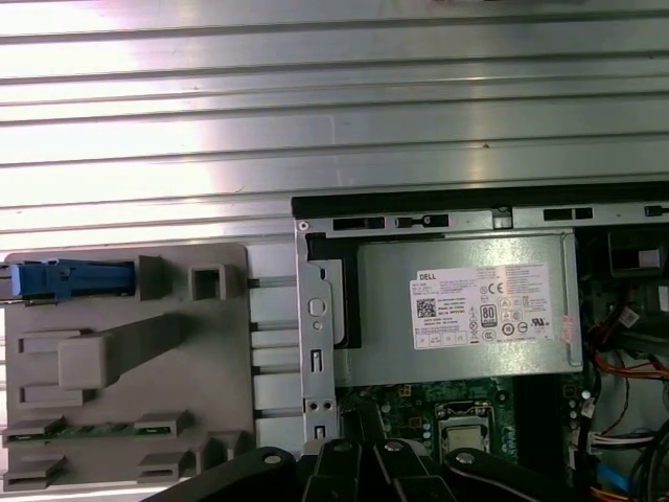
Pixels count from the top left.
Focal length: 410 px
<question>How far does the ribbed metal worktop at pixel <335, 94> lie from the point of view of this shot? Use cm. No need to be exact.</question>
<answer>39</answer>
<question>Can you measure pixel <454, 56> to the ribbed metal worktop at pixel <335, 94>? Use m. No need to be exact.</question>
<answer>0.12</answer>
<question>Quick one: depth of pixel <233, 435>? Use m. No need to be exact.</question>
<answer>0.36</answer>
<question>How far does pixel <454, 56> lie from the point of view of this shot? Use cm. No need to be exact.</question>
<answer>39</answer>
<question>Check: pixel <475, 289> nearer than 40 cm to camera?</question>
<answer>yes</answer>
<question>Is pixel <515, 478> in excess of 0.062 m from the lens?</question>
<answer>yes</answer>
